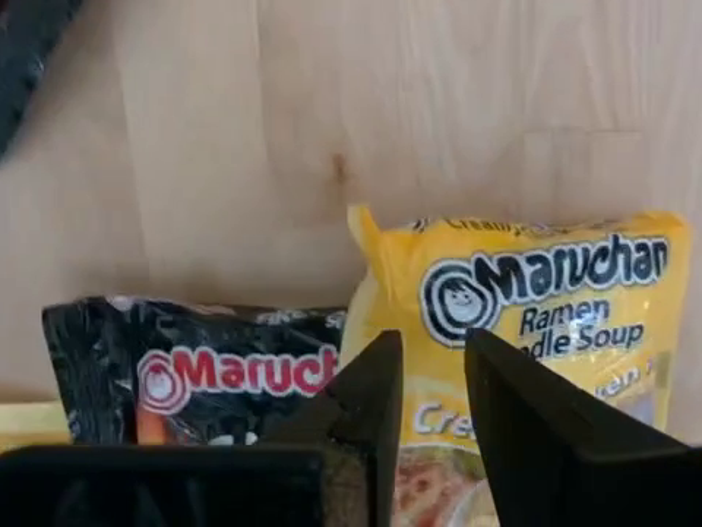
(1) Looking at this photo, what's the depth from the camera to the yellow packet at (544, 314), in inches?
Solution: 5.0
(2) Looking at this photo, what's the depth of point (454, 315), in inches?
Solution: 4.5
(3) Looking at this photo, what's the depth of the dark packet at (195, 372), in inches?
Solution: 6.3
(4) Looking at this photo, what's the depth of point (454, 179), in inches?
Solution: 6.7
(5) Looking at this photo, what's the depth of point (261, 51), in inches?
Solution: 6.3
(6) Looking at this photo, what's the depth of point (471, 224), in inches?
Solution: 5.0
